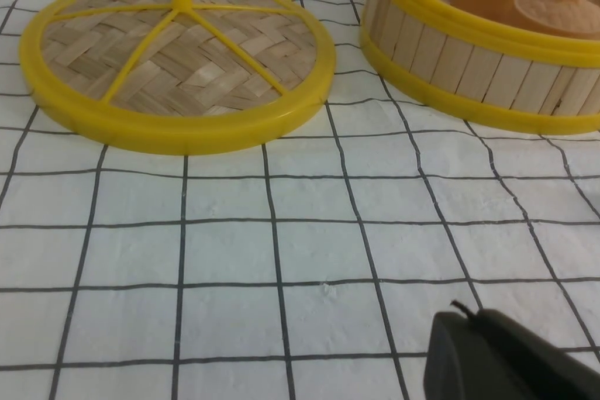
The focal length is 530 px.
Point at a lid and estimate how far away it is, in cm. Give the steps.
Pixel: (176, 76)
Edge pixels: (25, 77), (332, 77)
Size in the image = 332 − 25 = 307 px
True size ≈ 19.9 cm
Distance = focal length × true size / size in the image = 530 × 19.9 / 307 = 34.4 cm
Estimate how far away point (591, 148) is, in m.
0.353
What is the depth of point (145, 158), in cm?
30.9
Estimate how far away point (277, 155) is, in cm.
32.2
